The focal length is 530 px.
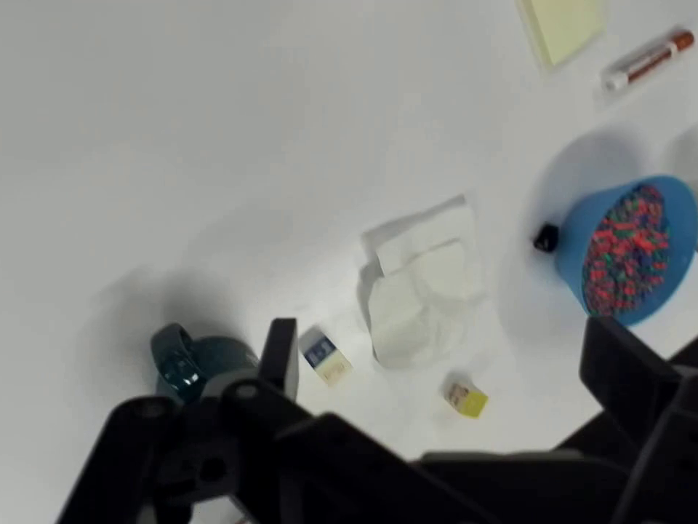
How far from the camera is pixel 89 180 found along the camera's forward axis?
398 mm

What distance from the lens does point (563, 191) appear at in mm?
590

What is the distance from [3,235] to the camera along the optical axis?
0.39m

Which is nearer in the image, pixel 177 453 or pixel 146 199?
pixel 177 453

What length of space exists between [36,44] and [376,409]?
1.474 feet

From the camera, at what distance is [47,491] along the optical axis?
46.1cm

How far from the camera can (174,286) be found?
0.45m

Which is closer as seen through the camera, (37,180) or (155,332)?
(37,180)

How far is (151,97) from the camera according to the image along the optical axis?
0.40 metres

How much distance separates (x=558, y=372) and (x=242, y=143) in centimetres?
50.0

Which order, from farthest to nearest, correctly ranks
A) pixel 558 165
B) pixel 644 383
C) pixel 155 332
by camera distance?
1. pixel 558 165
2. pixel 155 332
3. pixel 644 383

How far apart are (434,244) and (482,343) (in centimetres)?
15.3

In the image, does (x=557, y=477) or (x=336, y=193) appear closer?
(x=557, y=477)

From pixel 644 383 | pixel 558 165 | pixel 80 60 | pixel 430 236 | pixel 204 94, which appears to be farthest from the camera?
pixel 558 165

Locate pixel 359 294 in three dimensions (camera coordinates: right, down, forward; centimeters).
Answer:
(1.0, 3.2, 52.5)

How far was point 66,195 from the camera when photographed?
395 millimetres

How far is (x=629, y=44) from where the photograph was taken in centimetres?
56.0

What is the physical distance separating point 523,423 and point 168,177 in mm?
534

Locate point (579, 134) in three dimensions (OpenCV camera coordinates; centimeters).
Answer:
(24.6, -13.6, 57.3)

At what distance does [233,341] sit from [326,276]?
0.10 meters

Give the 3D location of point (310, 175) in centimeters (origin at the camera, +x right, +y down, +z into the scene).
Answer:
(-3.3, -7.5, 46.6)

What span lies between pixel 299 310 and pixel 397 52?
0.25 metres

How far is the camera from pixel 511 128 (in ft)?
1.75
